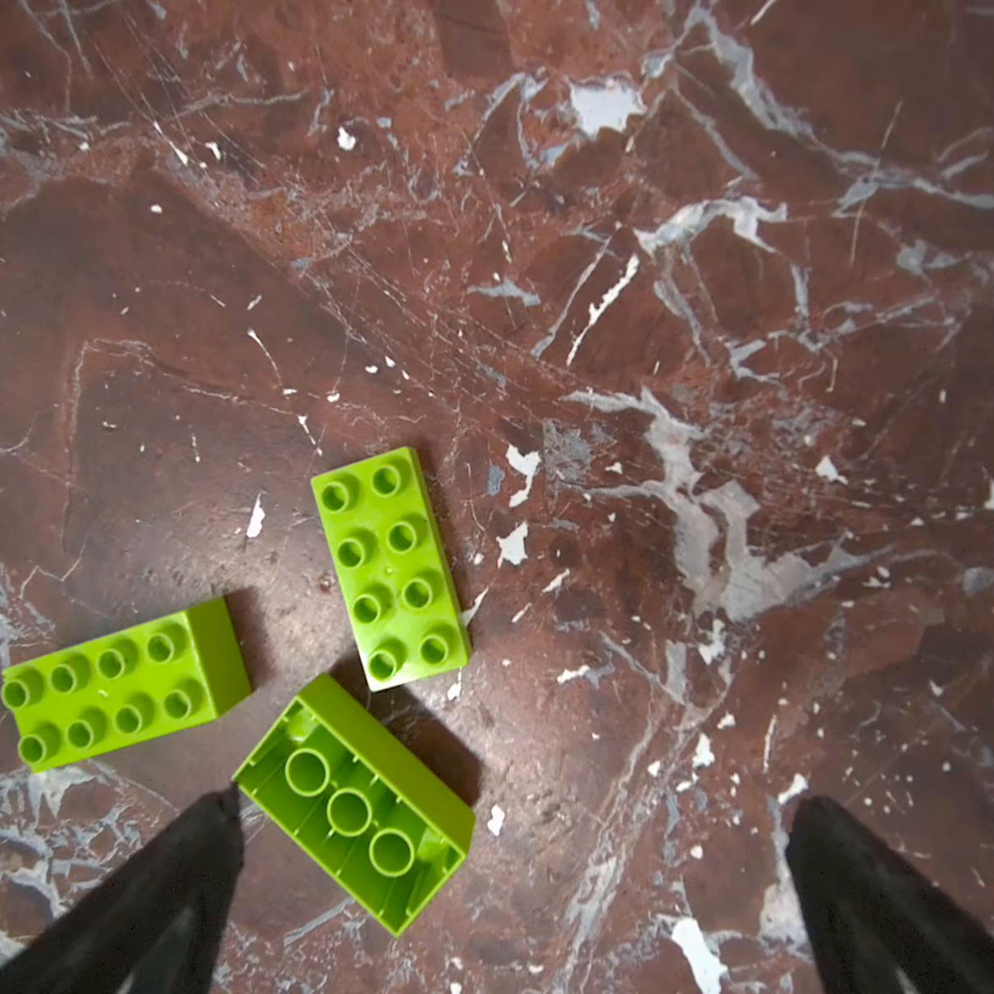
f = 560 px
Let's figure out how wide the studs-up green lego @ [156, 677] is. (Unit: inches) about 1.2 in
